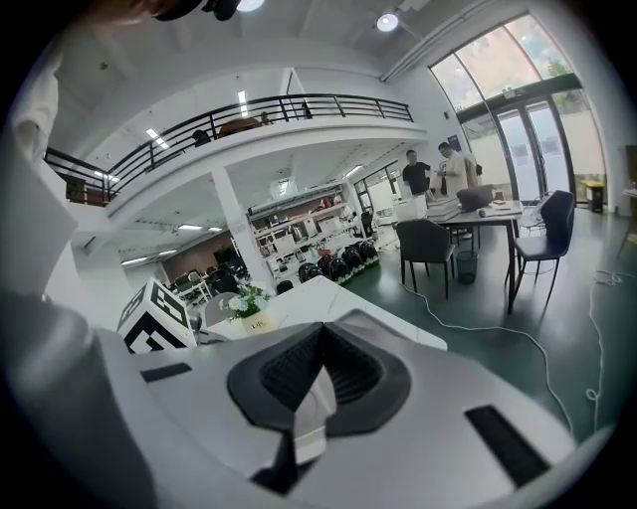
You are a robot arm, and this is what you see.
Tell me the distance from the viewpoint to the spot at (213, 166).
186 centimeters
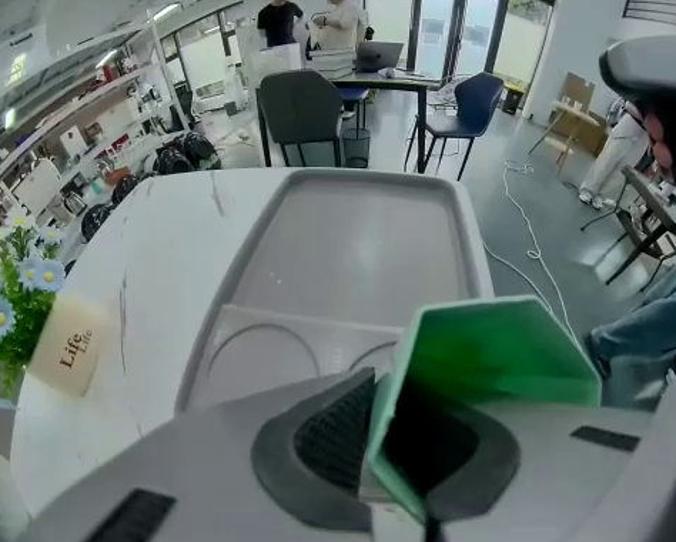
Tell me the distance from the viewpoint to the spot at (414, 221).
22 centimeters
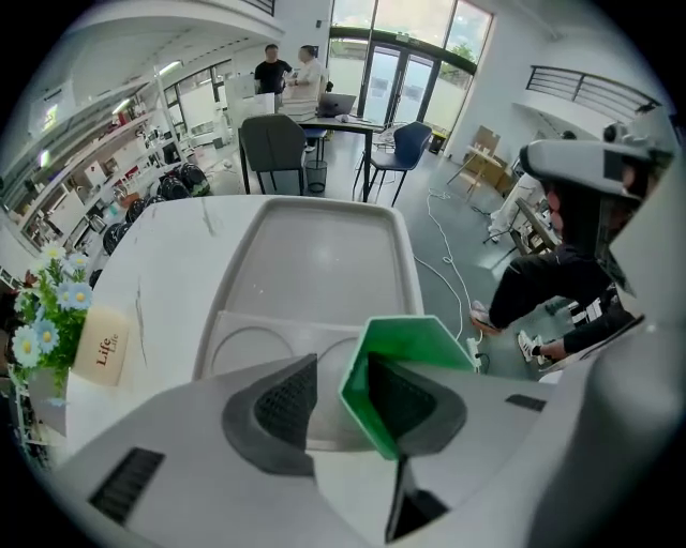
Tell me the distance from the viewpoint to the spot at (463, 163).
327 centimeters
